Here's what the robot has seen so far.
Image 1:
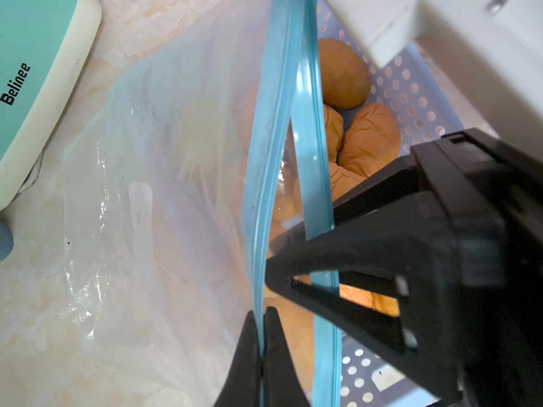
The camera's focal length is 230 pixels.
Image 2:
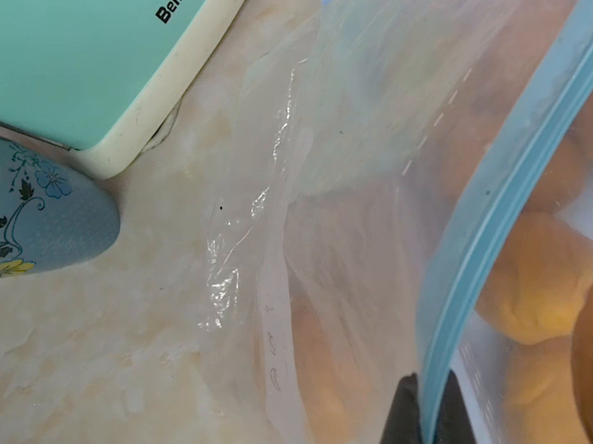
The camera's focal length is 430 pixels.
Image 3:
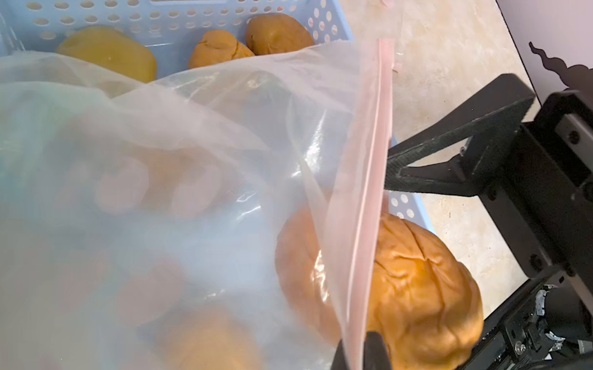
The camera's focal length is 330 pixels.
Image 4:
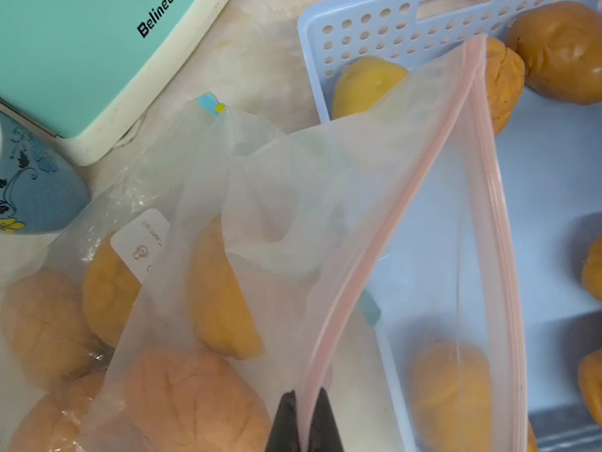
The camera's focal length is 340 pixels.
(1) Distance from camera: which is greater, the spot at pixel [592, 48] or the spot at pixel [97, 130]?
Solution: The spot at pixel [97, 130]
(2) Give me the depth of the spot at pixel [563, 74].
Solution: 25.6 cm
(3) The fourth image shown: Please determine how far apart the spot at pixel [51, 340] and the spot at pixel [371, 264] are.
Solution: 25.3 cm
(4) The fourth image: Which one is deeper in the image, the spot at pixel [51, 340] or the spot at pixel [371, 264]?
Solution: The spot at pixel [51, 340]
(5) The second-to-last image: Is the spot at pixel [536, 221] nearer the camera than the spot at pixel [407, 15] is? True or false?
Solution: True
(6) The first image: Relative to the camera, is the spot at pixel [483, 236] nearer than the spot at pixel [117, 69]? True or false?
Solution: True
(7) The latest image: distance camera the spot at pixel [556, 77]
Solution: 26.0 cm
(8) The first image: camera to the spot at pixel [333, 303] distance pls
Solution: 10.4 cm
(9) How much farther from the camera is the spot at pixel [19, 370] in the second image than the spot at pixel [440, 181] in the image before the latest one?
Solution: 23.6 cm
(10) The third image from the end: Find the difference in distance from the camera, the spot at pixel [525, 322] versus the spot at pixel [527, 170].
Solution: 13.4 cm
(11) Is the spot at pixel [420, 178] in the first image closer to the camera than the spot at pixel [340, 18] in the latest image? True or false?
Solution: True
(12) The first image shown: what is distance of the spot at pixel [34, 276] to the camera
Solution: 25.3 cm
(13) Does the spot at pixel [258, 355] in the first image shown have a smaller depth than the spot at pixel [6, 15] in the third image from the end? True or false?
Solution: True
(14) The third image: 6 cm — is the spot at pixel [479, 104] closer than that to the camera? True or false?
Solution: False
